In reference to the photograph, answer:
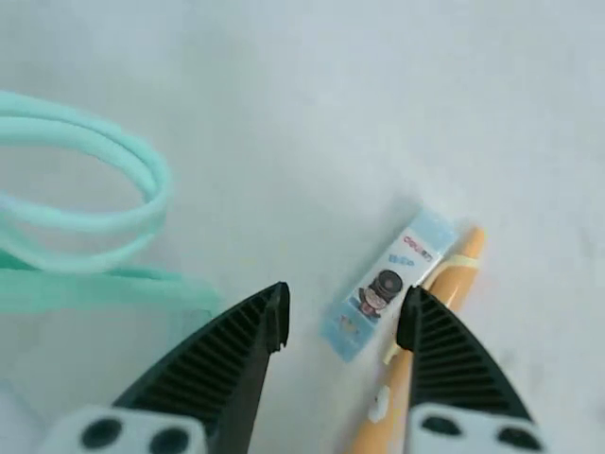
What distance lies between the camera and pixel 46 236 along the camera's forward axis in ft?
0.752

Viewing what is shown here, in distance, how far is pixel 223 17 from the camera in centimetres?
20.3

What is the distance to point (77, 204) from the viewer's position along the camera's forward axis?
0.737 ft

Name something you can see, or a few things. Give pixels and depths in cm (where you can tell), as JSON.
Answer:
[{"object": "small light-blue wrapped eraser", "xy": [383, 283]}, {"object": "orange plastic pen", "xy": [461, 265], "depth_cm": 17.1}]

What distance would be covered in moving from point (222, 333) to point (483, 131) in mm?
128

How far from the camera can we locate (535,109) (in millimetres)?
165

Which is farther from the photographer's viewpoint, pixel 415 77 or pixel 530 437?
pixel 415 77

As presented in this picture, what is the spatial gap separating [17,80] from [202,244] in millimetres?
144

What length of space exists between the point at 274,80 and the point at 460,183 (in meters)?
0.094

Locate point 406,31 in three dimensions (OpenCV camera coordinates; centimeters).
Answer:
(4.0, -8.2, 18.0)

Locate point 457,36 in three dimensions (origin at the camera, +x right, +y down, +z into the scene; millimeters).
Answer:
(59, -77, 173)

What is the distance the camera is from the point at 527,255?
0.167 meters

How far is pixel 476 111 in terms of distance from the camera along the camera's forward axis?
6.70 inches

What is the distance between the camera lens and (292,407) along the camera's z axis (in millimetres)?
189

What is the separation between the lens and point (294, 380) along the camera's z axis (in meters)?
0.190

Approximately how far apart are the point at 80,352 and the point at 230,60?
16.4 centimetres

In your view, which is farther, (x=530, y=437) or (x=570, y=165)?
(x=570, y=165)

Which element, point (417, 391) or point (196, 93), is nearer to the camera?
point (417, 391)
